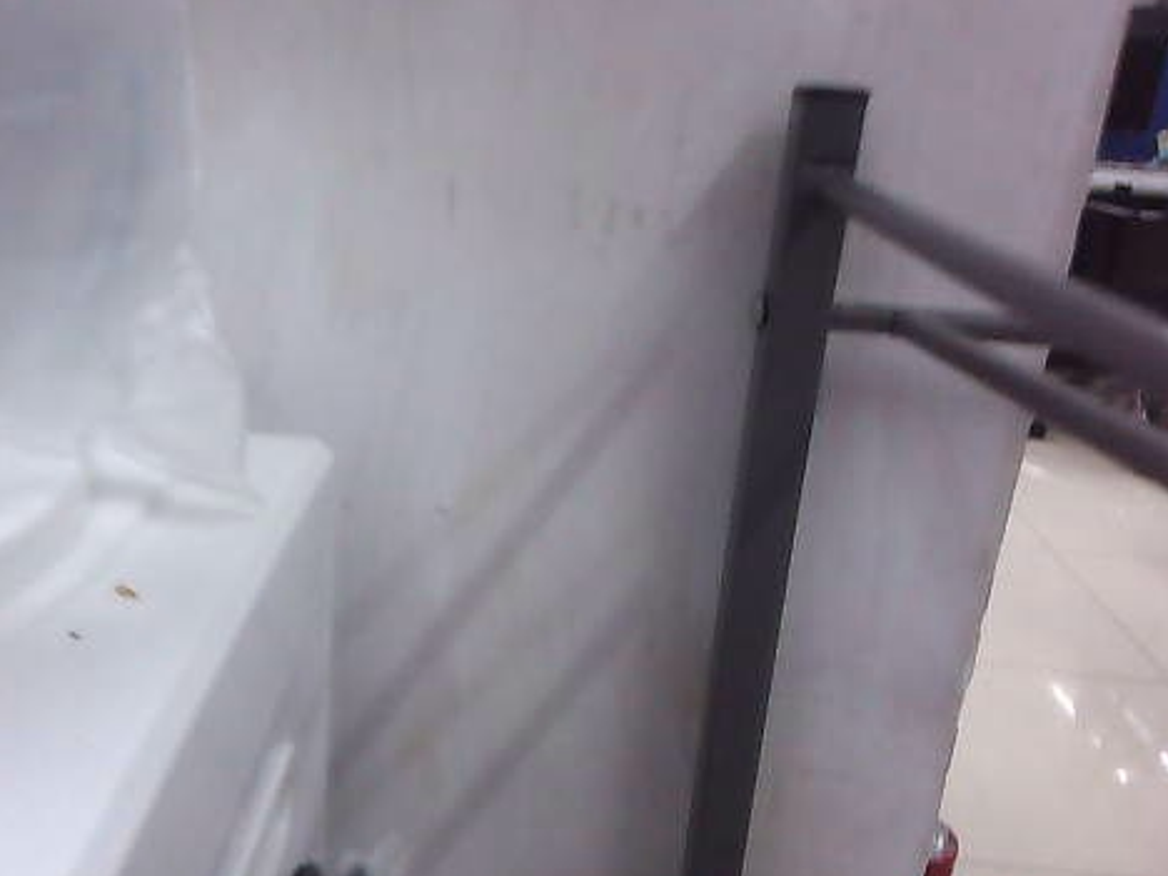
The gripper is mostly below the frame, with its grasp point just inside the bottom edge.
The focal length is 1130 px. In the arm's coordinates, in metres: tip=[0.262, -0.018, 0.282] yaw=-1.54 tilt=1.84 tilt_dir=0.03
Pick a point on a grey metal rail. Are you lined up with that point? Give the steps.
Grey metal rail: pixel (1071, 315)
Going straight down, the gripper lands: below the picture
Error right in the picture ≈ 0.110 m
Error up in the picture ≈ 0.102 m
Picture right, in the arm's axes = (cos(yaw), sin(yaw)) = (cos(-1.54), sin(-1.54)) = (0.031, -1.000)
Picture up, in the arm's axes = (-sin(yaw), cos(yaw)) = (1.000, 0.031)
Move = error right * picture right + error up * picture up = 0.110 * (0.031, -1.000) + 0.102 * (1.000, 0.031) = (0.105, -0.107) m
Target = tip + move = (0.262, -0.018) + (0.105, -0.107) = (0.367, -0.125) m
Distance to move = sqrt(0.105^2 + (-0.107)^2) = 0.150 m
Lined up (within 0.02 m)? 0.150 >= 0.02, so no
